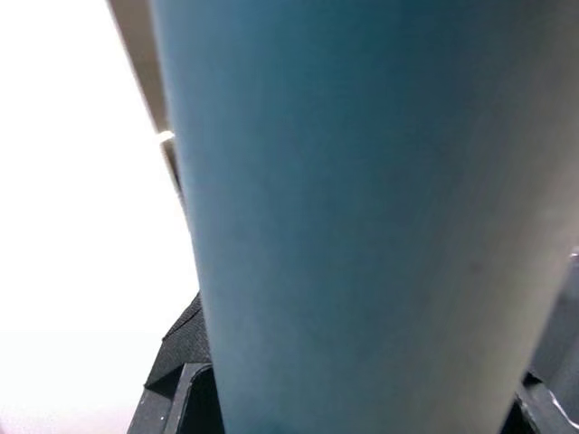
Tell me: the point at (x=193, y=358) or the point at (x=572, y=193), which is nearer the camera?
point at (x=572, y=193)
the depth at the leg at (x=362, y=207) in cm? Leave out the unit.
4.1
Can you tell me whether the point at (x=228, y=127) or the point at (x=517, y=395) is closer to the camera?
point at (x=228, y=127)
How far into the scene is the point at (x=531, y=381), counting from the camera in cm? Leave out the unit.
6.6
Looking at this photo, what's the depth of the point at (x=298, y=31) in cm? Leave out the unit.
3.6
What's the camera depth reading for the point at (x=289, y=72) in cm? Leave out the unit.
3.7
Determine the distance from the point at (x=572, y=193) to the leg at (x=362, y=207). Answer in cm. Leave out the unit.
2.6
